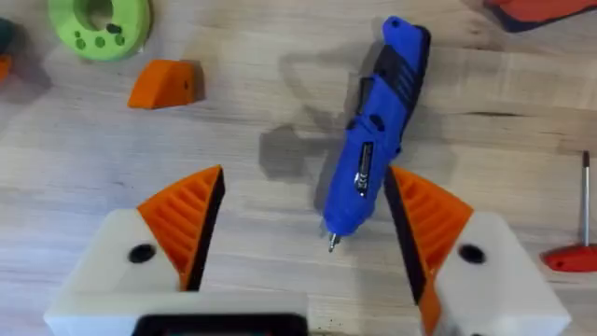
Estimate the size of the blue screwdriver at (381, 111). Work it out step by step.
Physical span ~ 21.4 cm
Endpoints: (338, 243), (410, 24)
Span in the image = sqrt((410 - 338)**2 + (243 - 24)**2) = 231 px
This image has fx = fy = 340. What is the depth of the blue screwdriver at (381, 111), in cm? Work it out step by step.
Distance = focal length * physical span / span in the image = 340 * 21.4 / 231 = 31.5 cm
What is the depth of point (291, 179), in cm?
35.7
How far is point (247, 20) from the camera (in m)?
0.323
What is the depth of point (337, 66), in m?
0.329
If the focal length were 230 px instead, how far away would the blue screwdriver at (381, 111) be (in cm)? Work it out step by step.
Distance = focal length * physical span / span in the image = 230 * 21.4 / 231 = 21.3 cm
